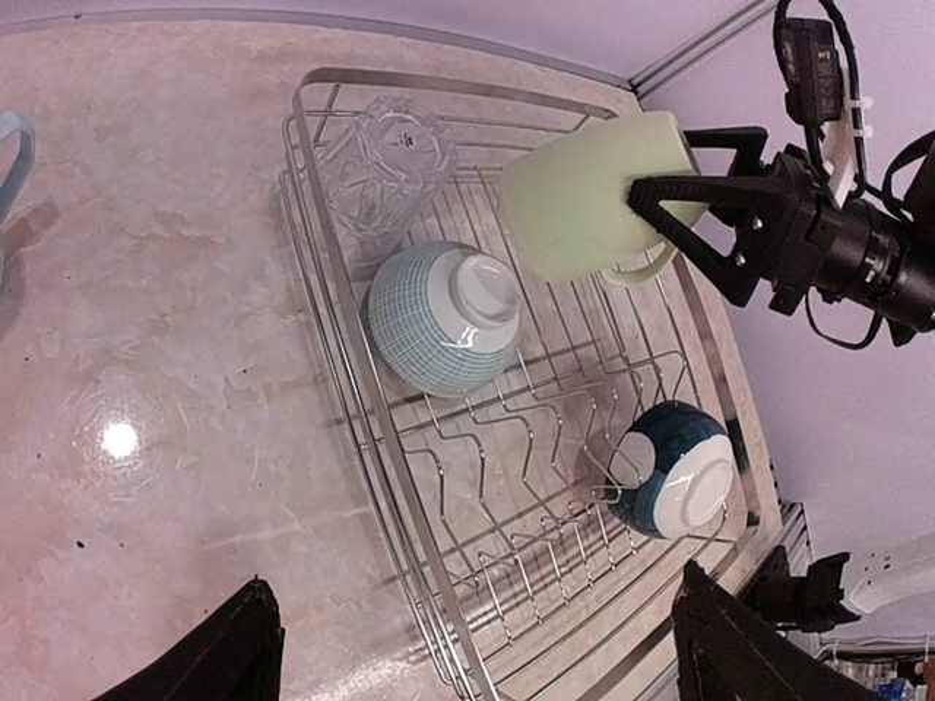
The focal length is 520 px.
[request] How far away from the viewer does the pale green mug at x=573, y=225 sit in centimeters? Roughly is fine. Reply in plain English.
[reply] 27 cm.
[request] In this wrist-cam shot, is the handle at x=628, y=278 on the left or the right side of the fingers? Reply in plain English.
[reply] right
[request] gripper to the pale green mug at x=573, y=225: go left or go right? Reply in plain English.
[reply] Right for the pale green mug at x=573, y=225.
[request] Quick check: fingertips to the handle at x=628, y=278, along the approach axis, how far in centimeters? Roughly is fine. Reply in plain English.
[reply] I'd say 22 cm.
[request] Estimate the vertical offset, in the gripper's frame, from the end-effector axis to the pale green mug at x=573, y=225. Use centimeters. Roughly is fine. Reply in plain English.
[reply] That's 3 cm up, gripper frame.
